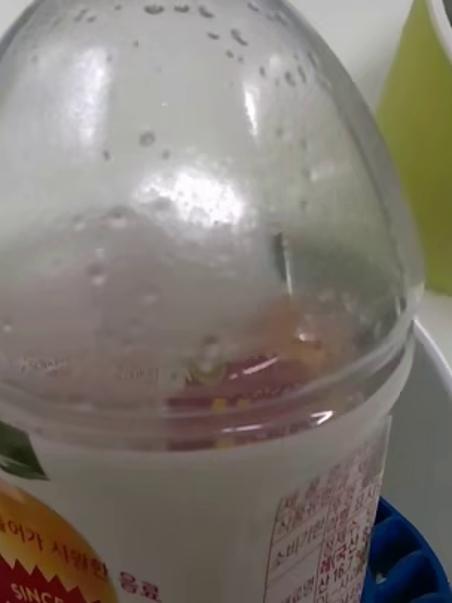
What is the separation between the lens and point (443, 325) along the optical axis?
1.476 feet

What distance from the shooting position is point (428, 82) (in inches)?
10.76

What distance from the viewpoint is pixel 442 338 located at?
0.448m

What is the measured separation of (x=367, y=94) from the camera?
1.611 ft

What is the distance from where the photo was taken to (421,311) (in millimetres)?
454

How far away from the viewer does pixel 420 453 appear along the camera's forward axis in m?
0.232

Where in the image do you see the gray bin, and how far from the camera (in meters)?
(445, 459), 0.217 meters

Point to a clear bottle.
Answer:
[171, 311]
